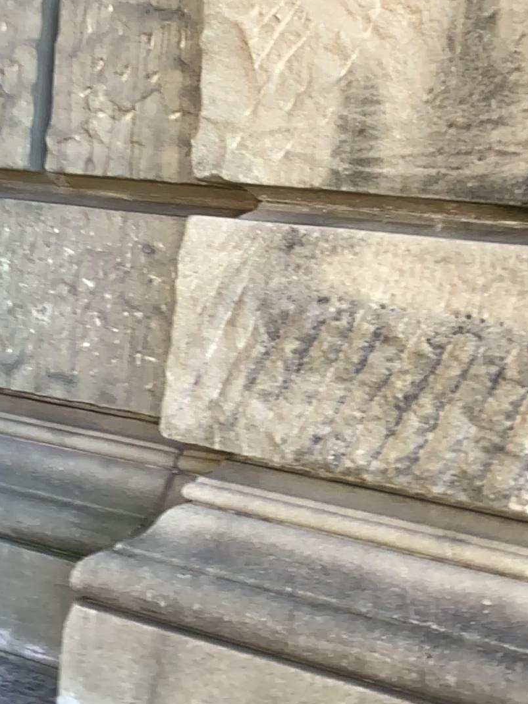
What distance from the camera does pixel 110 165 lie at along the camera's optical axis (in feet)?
7.63

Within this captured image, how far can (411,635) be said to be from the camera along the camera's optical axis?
177 cm

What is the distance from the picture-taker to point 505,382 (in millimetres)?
1744

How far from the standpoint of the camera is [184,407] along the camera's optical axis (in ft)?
6.63

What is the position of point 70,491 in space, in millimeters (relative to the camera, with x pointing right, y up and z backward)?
(-425, -306, -2394)

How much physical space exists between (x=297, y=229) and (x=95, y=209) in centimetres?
60

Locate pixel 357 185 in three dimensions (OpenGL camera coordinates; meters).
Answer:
(0.17, 0.30, -1.88)

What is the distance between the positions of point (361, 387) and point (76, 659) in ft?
2.45

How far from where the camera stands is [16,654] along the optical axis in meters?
2.36

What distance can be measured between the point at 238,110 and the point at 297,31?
189mm

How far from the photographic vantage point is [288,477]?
81.5 inches

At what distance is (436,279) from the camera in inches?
71.0

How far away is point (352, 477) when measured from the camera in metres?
1.93

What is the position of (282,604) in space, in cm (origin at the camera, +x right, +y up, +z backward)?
(4, -44, -188)

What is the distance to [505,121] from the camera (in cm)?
172
